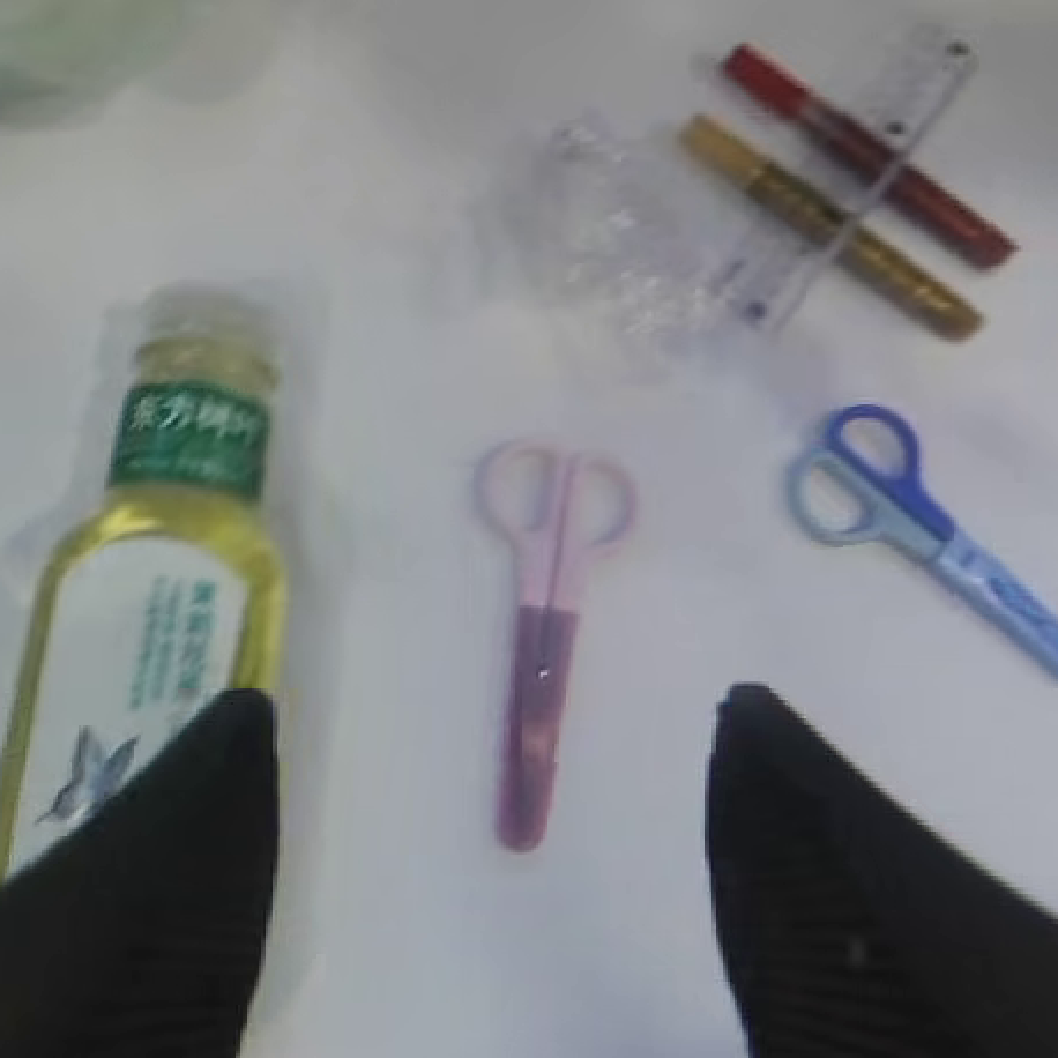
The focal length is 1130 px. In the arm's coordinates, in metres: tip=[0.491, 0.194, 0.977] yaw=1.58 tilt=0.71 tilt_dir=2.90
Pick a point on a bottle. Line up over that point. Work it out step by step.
Bottle: pixel (162, 594)
Going straight down, the gripper lands at: (324, 811)
Gap right in the picture ≈ -0.047 m
Gap up in the picture ≈ 0.046 m
Picture right, in the arm's axes = (cos(yaw), sin(yaw)) = (cos(1.58), sin(1.58)) = (-0.009, 1.000)
Picture up, in the arm's axes = (-sin(yaw), cos(yaw)) = (-1.000, -0.009)
Move = gap right * picture right + gap up * picture up = -0.047 * (-0.009, 1.000) + 0.046 * (-1.000, -0.009) = (-0.046, -0.047) m
Target = tip + move = (0.491, 0.194) + (-0.046, -0.047) = (0.445, 0.147) m
Length of the move = sqrt((-0.046)^2 + (-0.047)^2) = 0.066 m
Lined up before the move (within 0.02 m)? 0.066 >= 0.02, so no
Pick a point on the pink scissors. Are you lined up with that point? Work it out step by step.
Pink scissors: pixel (544, 617)
Going straight down, the gripper lands at: (324, 811)
Gap right in the picture ≈ 0.063 m
Gap up in the picture ≈ 0.057 m
Picture right, in the arm's axes = (cos(yaw), sin(yaw)) = (cos(1.58), sin(1.58)) = (-0.009, 1.000)
Picture up, in the arm's axes = (-sin(yaw), cos(yaw)) = (-1.000, -0.009)
Move = gap right * picture right + gap up * picture up = 0.063 * (-0.009, 1.000) + 0.057 * (-1.000, -0.009) = (-0.058, 0.062) m
Target = tip + move = (0.491, 0.194) + (-0.058, 0.062) = (0.433, 0.256) m
Length of the move = sqrt((-0.058)^2 + 0.062^2) = 0.085 m
Lined up (within 0.02 m)? 0.085 >= 0.02, so no
